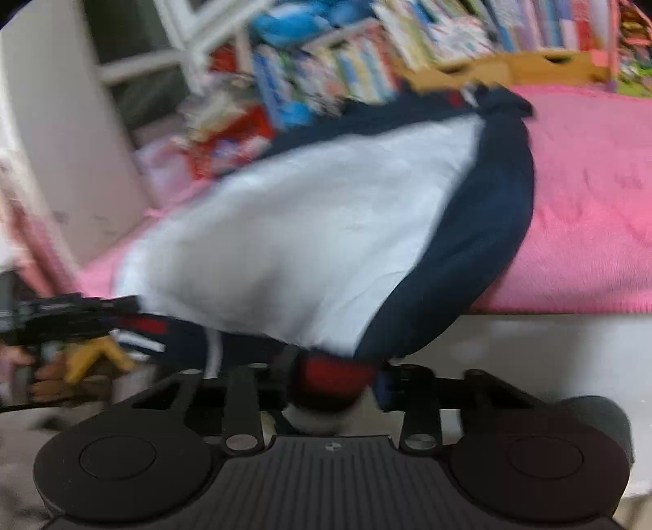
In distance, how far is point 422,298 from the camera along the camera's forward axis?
107mm

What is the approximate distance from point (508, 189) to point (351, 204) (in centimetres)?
7.8

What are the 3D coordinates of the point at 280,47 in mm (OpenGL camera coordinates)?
(-133, 599, -609)

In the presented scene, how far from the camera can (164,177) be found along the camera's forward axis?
0.82 meters

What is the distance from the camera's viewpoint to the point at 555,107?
0.24 metres

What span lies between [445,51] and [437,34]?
0.04 metres

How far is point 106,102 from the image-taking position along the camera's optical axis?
0.62 m

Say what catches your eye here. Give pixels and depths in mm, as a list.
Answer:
- garment (309, 228): 158 mm
- pink blanket (591, 212): 93 mm

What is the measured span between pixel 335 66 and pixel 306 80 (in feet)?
0.27

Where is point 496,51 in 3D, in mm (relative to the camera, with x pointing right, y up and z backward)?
(334, 467, -422)

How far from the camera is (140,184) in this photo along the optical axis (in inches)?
29.62

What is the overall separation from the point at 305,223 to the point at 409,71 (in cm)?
60.3

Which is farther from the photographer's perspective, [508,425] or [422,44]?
[422,44]

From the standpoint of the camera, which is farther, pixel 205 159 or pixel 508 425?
pixel 205 159

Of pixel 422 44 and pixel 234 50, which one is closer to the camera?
pixel 422 44

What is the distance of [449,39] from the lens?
452mm

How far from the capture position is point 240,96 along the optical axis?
669 millimetres

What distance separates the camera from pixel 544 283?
0.346 feet
